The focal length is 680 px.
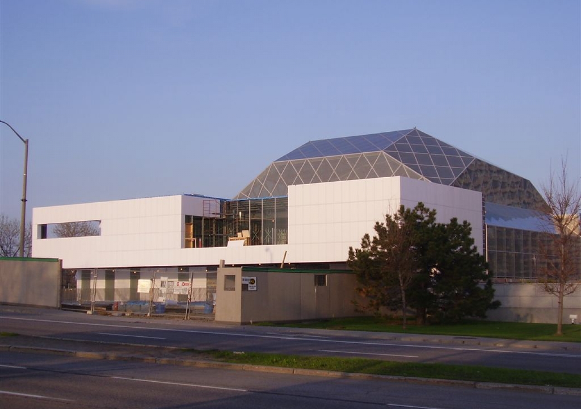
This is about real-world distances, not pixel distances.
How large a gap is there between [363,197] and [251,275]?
50.3ft

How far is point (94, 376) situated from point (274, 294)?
22094mm

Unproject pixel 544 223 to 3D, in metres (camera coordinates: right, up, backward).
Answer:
(20.42, -1.51, -54.31)

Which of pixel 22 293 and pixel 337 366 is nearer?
pixel 337 366

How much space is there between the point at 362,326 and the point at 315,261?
13.6m

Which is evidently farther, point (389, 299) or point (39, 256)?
point (39, 256)

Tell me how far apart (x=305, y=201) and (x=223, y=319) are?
1823cm

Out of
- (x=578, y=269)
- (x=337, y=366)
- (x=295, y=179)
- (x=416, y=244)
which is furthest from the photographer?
(x=295, y=179)

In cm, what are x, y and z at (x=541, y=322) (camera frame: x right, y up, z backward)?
(1395, -658, -3756)

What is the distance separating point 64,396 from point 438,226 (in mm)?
28241

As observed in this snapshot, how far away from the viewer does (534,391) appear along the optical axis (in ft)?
43.9

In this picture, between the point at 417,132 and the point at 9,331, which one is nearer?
the point at 9,331

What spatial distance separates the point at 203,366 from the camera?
16.2 meters

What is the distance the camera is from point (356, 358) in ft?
56.1

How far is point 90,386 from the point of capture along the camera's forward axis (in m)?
12.8

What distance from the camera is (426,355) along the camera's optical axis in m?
19.9

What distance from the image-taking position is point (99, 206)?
2472 inches

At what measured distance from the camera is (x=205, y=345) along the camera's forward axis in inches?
829

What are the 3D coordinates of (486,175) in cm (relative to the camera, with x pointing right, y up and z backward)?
(1625, 243, -5603)

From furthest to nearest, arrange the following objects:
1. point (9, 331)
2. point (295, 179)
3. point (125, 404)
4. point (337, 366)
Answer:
1. point (295, 179)
2. point (9, 331)
3. point (337, 366)
4. point (125, 404)

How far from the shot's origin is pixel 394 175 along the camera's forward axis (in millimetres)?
51375

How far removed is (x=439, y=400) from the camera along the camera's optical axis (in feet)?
39.7

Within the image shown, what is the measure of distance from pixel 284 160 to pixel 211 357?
42650mm
